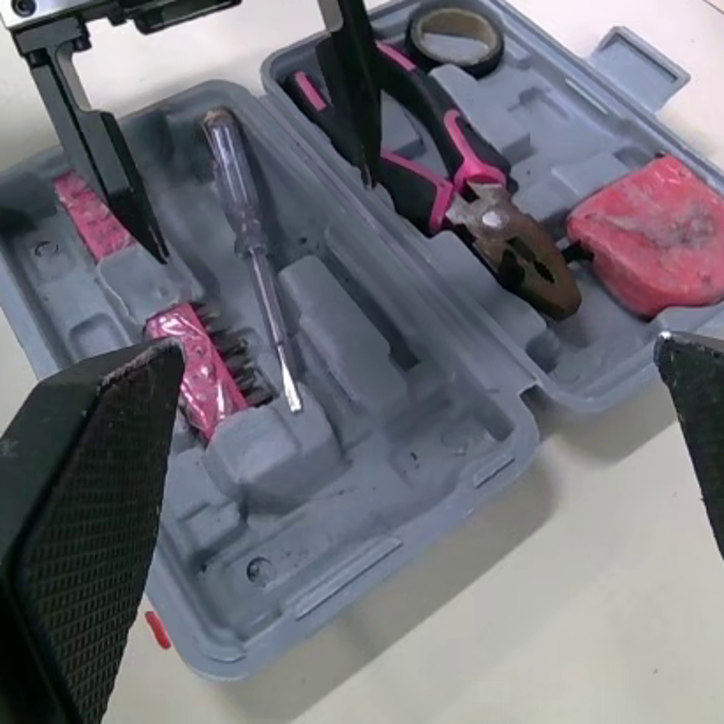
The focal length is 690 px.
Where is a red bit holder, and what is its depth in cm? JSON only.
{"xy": [668, 243], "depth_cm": 24.3}
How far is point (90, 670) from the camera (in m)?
0.068
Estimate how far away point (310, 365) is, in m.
0.230
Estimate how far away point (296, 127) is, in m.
0.279
